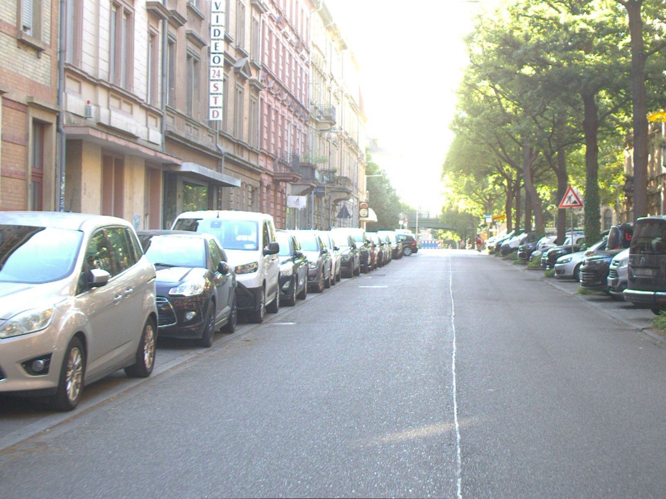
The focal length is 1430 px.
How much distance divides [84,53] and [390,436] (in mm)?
22974

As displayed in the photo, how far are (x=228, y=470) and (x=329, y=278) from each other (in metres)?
24.7

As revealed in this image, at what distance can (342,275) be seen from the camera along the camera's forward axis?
3684 cm

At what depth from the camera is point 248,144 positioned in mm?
55979

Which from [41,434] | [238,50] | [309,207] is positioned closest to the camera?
[41,434]

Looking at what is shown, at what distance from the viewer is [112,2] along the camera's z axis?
33836 mm

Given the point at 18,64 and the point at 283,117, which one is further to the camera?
the point at 283,117

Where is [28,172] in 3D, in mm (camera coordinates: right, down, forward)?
(-5942, -1484, 27702)

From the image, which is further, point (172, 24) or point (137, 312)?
point (172, 24)

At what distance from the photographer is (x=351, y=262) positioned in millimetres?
39593

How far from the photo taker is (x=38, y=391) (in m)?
11.1

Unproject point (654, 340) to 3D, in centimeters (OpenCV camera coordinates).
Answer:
(466, 131, 2072)

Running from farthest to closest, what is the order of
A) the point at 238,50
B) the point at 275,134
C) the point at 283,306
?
the point at 275,134
the point at 238,50
the point at 283,306

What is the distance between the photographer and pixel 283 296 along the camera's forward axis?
24.5 metres

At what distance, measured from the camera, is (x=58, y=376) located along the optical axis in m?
11.2

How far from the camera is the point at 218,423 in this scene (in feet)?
37.4

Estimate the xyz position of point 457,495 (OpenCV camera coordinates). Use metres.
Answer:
(0.74, 1.46, 8.53)

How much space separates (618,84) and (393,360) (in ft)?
94.0

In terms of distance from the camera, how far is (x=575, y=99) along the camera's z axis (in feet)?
162

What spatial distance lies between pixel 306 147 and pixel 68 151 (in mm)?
47550

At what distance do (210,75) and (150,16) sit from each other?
32.4 ft

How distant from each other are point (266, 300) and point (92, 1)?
1249 centimetres
